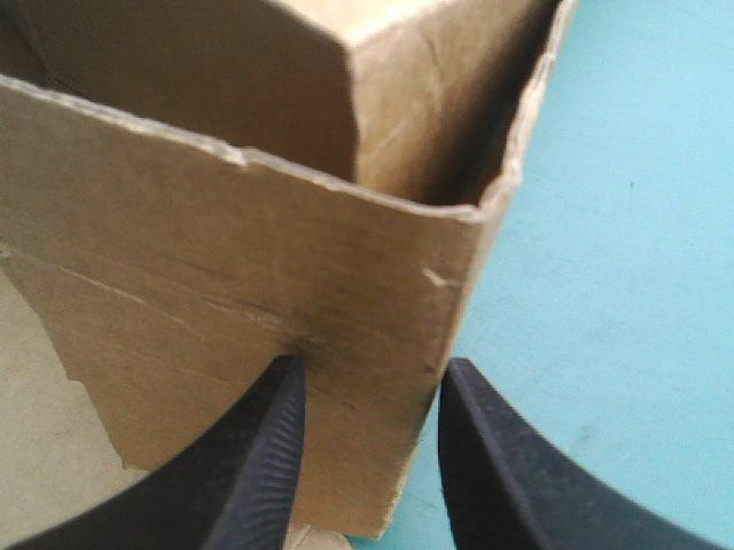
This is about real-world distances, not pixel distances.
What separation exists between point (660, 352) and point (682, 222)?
0.261 feet

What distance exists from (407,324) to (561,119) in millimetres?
278

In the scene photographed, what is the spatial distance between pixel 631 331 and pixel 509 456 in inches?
8.75

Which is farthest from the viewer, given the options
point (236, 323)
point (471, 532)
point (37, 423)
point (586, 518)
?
point (37, 423)

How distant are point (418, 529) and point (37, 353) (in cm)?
18.4

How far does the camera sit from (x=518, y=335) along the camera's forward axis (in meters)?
0.273

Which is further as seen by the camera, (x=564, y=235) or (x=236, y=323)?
(x=564, y=235)

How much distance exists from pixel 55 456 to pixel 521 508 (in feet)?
0.752

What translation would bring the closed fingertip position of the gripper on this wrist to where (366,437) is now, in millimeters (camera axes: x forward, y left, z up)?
(20, 1, -15)

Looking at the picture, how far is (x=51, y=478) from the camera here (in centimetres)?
23.2

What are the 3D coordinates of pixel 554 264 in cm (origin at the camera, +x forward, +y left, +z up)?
(29.3, -9.7, -0.8)

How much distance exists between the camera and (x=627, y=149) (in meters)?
0.332

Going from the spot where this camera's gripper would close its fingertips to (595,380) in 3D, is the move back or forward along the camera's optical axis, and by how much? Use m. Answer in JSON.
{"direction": "forward", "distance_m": 0.140}

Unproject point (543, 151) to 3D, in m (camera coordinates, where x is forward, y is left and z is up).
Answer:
(0.330, -0.103, 0.056)

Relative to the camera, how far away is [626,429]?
252 millimetres

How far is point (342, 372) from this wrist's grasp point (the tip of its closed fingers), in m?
0.008

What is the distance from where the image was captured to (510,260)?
0.962 ft

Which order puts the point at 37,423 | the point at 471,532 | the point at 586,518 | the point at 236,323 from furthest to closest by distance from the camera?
the point at 37,423, the point at 236,323, the point at 471,532, the point at 586,518

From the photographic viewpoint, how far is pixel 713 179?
323 millimetres

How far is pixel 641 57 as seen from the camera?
14.55 inches

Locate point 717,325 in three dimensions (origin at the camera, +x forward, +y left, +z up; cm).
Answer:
(27.8, -17.1, -3.8)

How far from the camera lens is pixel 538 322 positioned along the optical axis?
10.89 inches

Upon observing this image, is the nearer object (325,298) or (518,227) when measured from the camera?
(325,298)

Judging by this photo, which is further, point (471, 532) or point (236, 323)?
point (236, 323)

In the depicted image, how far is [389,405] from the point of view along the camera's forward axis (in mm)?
126

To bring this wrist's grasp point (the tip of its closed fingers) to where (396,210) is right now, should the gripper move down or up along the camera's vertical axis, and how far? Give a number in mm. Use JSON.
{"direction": "up", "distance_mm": 38}

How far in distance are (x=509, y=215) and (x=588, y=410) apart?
106 mm
